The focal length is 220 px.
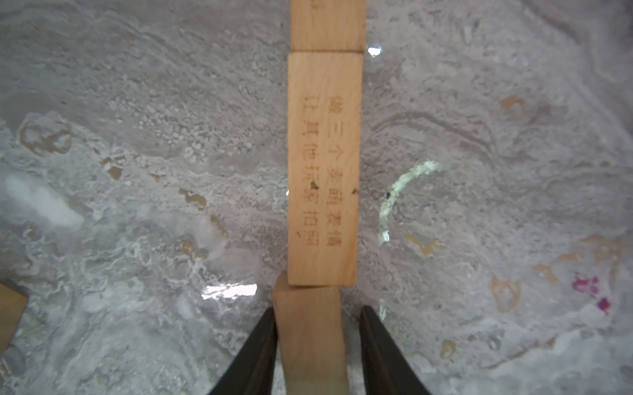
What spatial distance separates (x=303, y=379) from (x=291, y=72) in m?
0.102

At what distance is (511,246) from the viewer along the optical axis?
0.309ft

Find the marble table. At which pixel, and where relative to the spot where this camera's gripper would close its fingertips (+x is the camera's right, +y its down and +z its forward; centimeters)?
(137, 171), offset (-7.4, -5.9, -0.5)

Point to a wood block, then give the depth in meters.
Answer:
(308, 341), 0.081 meters

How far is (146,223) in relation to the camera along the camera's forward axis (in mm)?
93

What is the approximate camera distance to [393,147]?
3.52 inches

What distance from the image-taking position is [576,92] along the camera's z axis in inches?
3.42

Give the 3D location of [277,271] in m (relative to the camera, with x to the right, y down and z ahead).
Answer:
(-0.017, 0.031, 0.095)

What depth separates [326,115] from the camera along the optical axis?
0.074m

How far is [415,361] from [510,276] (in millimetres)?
55

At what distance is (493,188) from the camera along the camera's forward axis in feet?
0.300

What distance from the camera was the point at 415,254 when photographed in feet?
0.310

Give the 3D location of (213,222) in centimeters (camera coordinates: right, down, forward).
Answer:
(-4.3, 1.1, 9.3)

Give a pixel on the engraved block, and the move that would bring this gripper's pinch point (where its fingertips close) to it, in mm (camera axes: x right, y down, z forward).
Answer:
(323, 171), offset (2, -58, -19)

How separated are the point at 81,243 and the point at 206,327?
0.204 feet

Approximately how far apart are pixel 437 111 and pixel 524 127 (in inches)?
1.41

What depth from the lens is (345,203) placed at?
77 mm
